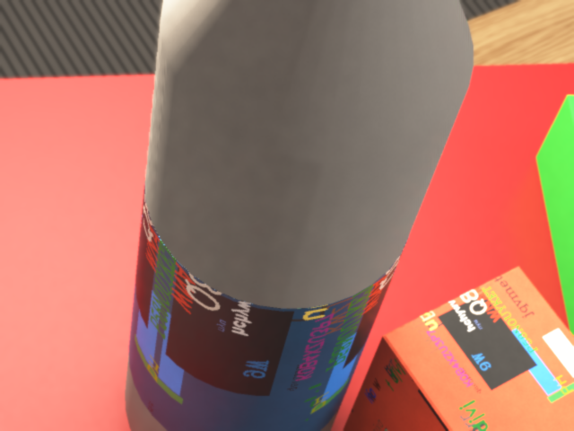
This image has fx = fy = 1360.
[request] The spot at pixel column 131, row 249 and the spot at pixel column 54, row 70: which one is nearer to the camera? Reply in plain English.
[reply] Comparing the spot at pixel column 131, row 249 with the spot at pixel column 54, row 70, the nearer to the camera is the spot at pixel column 131, row 249.
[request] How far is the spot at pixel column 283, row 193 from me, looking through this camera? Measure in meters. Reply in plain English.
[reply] Relative to the camera, the spot at pixel column 283, row 193 sits at a depth of 0.366 m.
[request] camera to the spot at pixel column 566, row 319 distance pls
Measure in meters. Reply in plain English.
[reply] Relative to the camera, the spot at pixel column 566, row 319 sits at a depth of 0.614 m.
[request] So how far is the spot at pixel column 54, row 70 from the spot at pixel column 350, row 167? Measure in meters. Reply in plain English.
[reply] A straight line from the spot at pixel column 54, row 70 to the spot at pixel column 350, row 167 would be 2.066 m long.
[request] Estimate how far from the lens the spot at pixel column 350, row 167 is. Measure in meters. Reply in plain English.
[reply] The range from the camera to the spot at pixel column 350, row 167 is 0.356 m.
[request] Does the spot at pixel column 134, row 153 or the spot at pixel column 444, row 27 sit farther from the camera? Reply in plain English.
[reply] Checking the spot at pixel column 134, row 153 against the spot at pixel column 444, row 27, the farther from the camera turns out to be the spot at pixel column 134, row 153.
